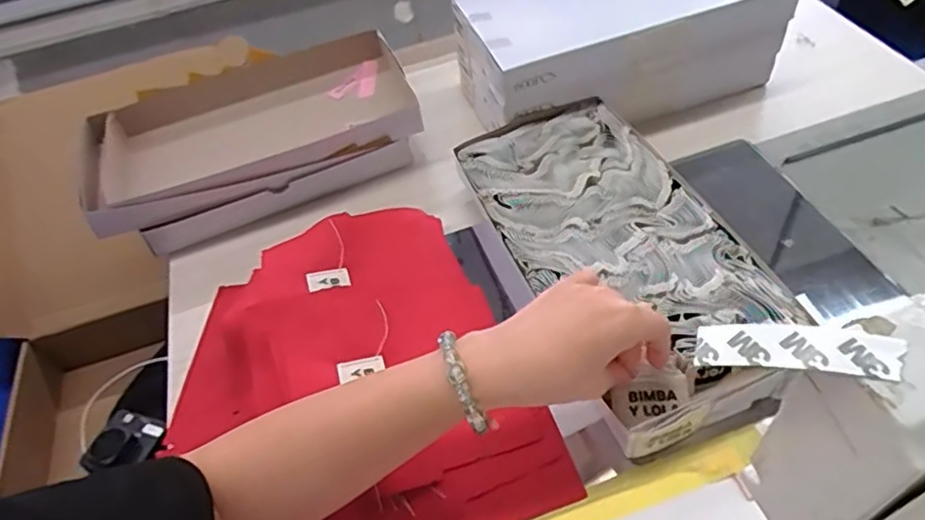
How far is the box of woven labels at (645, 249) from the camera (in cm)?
50.9
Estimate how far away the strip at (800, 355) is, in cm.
19.7
